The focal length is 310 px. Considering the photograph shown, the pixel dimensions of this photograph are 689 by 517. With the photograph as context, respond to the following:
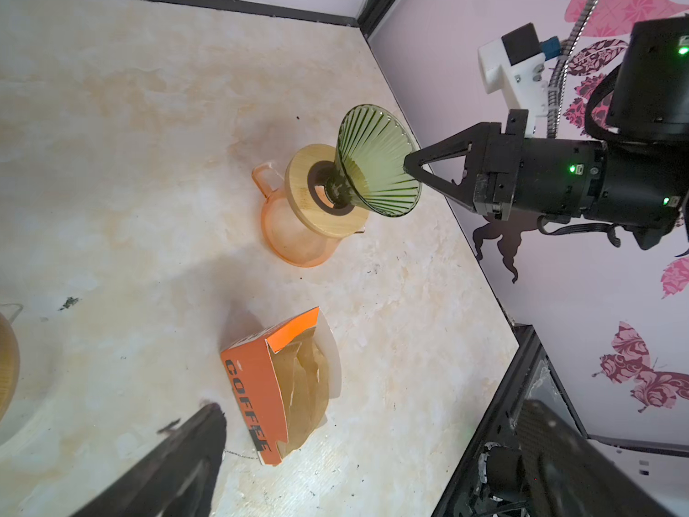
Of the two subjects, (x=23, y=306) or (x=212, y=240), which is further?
(x=212, y=240)

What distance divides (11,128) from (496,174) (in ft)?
1.336

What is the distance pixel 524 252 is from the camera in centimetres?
61.4

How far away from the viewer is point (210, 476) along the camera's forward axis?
92 mm

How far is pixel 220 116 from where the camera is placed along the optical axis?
0.393 metres

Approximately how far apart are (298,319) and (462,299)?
1.304 ft

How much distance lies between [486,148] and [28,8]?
17.72 inches

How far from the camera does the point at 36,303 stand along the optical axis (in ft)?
0.869

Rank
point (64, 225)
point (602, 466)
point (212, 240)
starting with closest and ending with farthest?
point (602, 466) → point (64, 225) → point (212, 240)

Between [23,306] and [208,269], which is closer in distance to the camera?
[23,306]

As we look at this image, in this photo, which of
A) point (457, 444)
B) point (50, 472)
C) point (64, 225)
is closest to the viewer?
point (50, 472)

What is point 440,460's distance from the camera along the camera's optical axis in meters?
0.432

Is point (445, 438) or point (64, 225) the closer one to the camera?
point (64, 225)

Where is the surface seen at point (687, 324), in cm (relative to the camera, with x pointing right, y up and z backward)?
(57.6, -10.5, -46.5)

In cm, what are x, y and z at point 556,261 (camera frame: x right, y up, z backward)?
(42.7, -0.5, -57.7)

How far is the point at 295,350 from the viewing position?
10.07 inches

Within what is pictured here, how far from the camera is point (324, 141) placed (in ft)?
1.563

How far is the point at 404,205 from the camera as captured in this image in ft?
0.969

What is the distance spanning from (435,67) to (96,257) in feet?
2.078

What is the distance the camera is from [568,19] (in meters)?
0.433

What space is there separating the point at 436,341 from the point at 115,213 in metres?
0.443

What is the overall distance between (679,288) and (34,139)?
0.851m

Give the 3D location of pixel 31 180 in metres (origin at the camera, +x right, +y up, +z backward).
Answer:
(-0.265, 0.063, -0.283)
